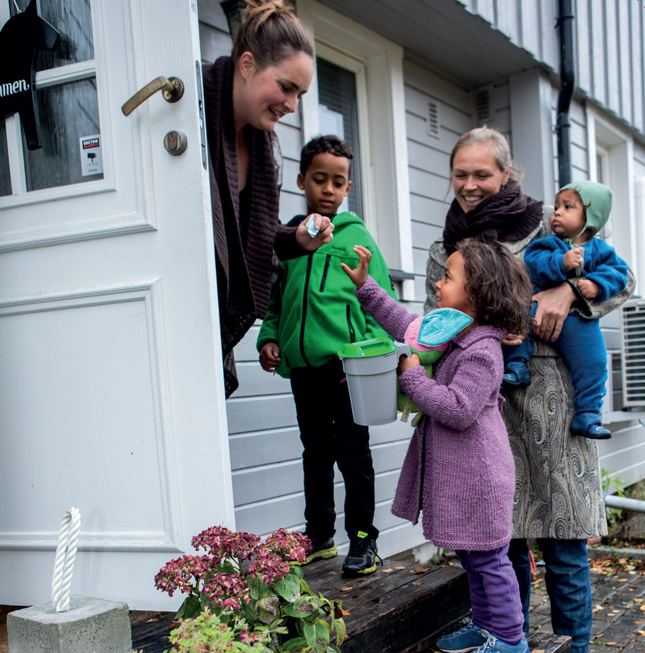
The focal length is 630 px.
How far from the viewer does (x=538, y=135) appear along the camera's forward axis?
177 inches

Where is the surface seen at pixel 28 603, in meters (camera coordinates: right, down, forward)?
(-0.84, 0.79, 1.78)

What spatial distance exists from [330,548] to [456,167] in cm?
146

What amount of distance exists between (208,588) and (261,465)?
1576 millimetres

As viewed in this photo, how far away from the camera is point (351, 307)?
224 centimetres

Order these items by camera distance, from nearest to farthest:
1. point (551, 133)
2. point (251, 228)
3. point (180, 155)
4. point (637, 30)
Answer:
point (180, 155) → point (251, 228) → point (551, 133) → point (637, 30)

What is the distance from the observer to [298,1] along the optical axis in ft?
10.5

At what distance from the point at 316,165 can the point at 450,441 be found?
1.18m

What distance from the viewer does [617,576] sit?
3707 millimetres

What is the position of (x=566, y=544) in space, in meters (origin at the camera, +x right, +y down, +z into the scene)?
(0.78, 0.70, 2.02)

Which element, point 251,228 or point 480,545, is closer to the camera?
point 480,545

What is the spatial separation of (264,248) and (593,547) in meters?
3.38

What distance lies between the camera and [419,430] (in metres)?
1.89

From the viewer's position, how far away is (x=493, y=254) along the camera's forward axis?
183 centimetres

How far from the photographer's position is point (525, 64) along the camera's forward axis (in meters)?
4.42

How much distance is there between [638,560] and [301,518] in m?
2.34

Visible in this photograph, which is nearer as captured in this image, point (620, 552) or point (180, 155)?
point (180, 155)

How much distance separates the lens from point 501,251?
1.86 m

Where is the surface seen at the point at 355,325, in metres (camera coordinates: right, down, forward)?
(0.12, 0.00, 2.22)

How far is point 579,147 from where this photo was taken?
16.3 ft

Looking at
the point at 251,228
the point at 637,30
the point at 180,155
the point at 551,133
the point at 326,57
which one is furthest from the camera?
the point at 637,30

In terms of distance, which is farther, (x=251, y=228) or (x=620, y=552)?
(x=620, y=552)

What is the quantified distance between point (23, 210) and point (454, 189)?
4.60 ft
